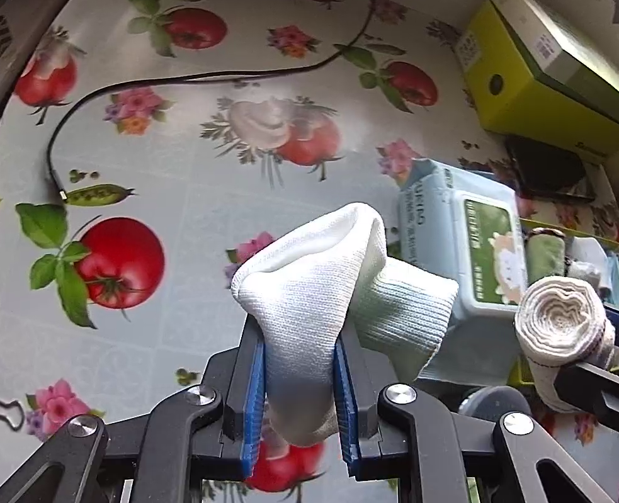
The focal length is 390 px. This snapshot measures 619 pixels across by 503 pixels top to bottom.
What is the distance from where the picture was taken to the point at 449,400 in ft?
0.869

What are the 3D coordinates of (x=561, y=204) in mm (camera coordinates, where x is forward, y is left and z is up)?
(413, -319, 53)

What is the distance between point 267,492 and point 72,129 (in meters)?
0.316

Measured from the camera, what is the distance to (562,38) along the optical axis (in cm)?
30.3

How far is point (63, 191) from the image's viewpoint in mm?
245

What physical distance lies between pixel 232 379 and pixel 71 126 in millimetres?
286

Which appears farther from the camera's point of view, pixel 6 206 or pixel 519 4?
pixel 519 4

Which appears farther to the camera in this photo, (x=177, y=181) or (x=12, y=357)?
(x=177, y=181)

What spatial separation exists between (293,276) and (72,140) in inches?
10.29

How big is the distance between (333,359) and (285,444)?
0.174 meters

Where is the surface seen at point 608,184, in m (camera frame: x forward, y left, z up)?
(0.477, -0.480, 0.095)

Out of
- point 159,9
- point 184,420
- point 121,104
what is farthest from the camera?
point 159,9

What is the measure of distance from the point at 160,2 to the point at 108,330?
0.333 meters

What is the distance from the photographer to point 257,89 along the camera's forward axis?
1.092 feet

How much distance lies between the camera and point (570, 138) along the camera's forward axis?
0.420 metres

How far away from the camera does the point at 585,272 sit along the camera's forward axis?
28.6 cm

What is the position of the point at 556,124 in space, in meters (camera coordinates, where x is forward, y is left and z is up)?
(0.392, -0.309, 0.151)

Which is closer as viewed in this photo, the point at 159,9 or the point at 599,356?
the point at 599,356

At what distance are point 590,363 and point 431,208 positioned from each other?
179mm

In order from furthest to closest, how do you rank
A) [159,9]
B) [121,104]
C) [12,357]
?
[159,9] > [121,104] > [12,357]

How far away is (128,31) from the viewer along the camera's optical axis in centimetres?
30.5

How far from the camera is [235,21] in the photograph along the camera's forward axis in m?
0.357

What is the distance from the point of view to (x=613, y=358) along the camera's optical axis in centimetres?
13.4
